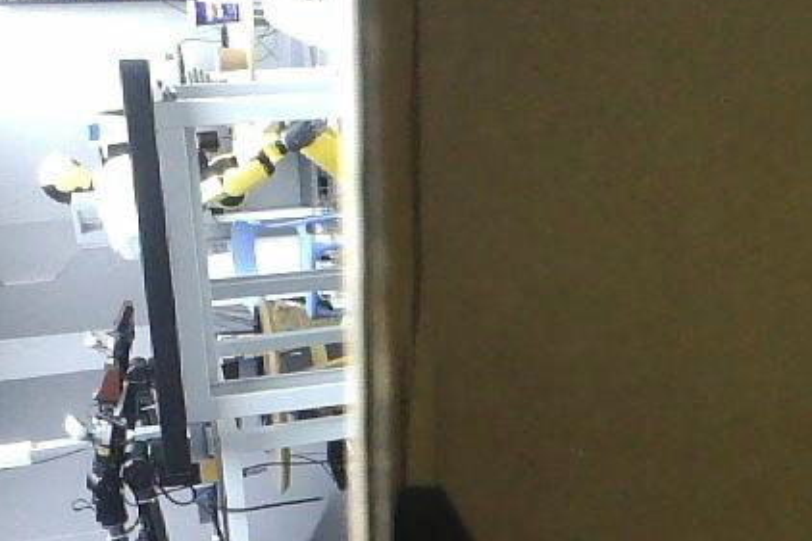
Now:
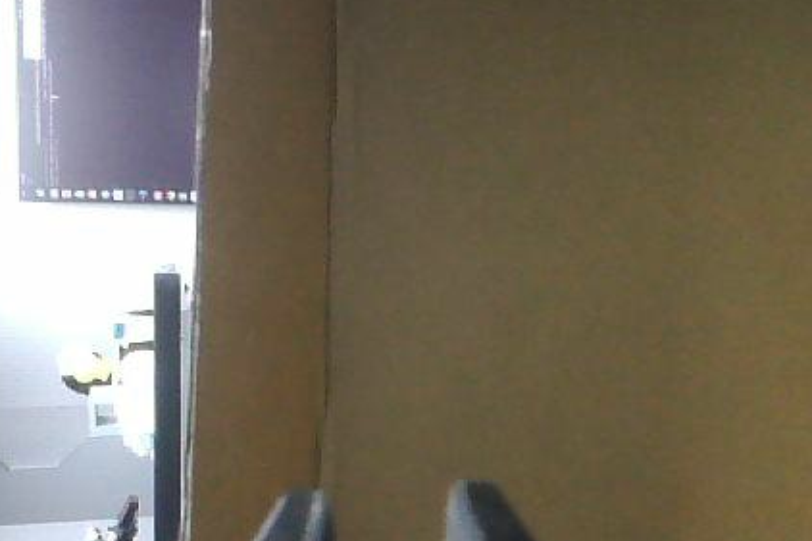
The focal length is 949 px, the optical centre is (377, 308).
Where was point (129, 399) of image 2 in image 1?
[112, 203]
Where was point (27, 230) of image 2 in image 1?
out of view
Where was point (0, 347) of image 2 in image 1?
out of view
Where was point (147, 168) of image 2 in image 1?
out of view
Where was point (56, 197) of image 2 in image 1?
out of view
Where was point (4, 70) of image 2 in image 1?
out of view
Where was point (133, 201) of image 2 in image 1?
out of view
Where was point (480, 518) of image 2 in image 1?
on the gripper
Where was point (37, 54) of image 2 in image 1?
out of view
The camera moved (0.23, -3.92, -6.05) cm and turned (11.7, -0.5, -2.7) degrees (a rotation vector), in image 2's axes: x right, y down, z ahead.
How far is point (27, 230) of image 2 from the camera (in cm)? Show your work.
Match in image 1: out of view, so can't triangulate
Estimated depth ≈ 526.1 cm
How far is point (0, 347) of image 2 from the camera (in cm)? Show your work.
Match in image 1: out of view, so can't triangulate
Estimated depth ≈ 531.9 cm
